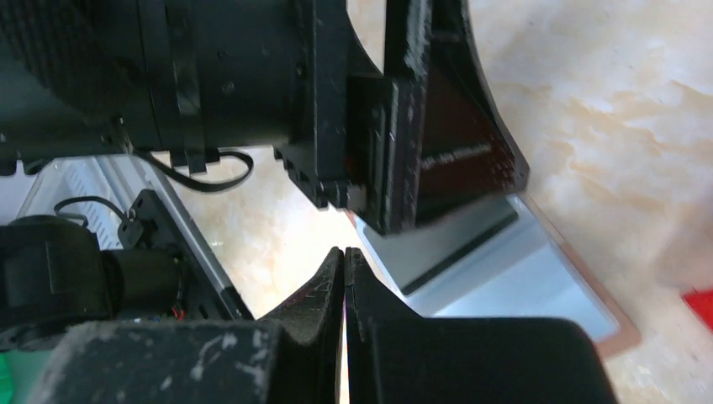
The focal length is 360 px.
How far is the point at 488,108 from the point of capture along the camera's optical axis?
13.4 centimetres

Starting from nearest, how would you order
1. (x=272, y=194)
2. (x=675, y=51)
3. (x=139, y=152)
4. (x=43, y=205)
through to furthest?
(x=139, y=152) < (x=675, y=51) < (x=272, y=194) < (x=43, y=205)

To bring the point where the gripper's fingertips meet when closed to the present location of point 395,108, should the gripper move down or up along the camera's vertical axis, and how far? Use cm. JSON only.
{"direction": "up", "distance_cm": 4.7}

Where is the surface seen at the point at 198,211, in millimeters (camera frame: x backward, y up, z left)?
(-349, -7, 152)

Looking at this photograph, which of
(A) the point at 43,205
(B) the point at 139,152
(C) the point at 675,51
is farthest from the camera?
(A) the point at 43,205

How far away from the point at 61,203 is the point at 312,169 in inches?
19.97

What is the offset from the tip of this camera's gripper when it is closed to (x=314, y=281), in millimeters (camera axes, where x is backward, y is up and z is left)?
(44, -2, 8)

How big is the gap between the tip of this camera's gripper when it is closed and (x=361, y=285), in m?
0.049

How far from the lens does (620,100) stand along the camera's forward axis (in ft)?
0.627

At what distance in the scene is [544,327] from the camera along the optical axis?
1.33 inches

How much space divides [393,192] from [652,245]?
156mm

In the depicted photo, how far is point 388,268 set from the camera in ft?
0.783

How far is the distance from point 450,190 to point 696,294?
0.369ft

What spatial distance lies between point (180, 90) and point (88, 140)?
0.031 m

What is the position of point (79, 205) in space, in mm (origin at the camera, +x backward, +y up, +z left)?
(-454, -2, 351)

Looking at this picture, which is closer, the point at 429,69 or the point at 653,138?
the point at 429,69

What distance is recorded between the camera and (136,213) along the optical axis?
382mm

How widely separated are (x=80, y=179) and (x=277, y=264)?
34.1cm

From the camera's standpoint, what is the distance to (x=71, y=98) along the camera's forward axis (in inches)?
3.50

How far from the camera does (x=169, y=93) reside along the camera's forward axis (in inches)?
4.02

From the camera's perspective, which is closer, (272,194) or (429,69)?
(429,69)

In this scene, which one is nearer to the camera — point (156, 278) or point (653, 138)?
point (653, 138)

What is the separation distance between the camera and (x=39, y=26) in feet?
0.271

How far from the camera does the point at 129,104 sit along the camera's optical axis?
0.100 meters

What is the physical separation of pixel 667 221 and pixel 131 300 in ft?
1.182

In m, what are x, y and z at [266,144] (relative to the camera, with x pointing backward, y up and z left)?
(-0.131, 0.022, 0.032)

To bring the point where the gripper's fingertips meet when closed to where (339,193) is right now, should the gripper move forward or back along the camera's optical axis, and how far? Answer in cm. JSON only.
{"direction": "back", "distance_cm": 3.1}
